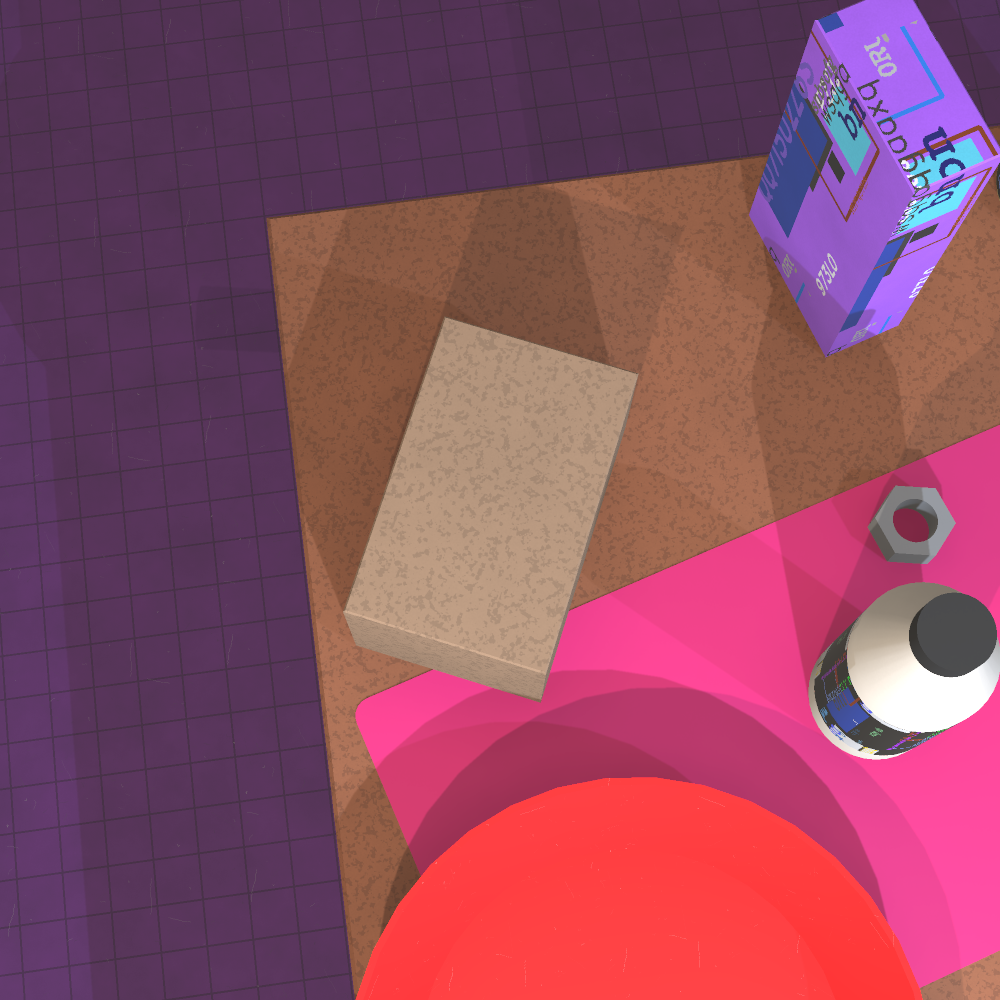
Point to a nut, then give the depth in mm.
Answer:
(918, 503), 806 mm

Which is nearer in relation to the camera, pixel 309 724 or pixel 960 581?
pixel 960 581

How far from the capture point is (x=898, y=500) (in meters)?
0.800

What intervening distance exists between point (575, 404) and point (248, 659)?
88.6cm

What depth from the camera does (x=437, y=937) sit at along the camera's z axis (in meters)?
0.747

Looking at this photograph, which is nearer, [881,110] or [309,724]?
[881,110]

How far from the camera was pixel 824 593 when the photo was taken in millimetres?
805

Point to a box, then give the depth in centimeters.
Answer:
(869, 170), 69.3 centimeters

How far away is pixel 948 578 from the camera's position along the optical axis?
80.8 centimetres

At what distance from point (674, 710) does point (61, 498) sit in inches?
37.88

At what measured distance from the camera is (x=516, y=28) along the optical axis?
1.749 meters

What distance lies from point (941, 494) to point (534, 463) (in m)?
0.208

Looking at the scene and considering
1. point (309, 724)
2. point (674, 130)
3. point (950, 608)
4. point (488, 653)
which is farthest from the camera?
point (674, 130)

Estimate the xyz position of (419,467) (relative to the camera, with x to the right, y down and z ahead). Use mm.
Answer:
(-34, -14, 741)

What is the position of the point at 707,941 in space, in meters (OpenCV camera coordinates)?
(0.091, 0.193, 0.759)

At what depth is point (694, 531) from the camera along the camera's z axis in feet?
2.669

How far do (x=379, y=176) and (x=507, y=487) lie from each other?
3.353 ft

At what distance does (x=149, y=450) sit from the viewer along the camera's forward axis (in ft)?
5.341

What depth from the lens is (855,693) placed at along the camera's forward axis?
0.706 meters
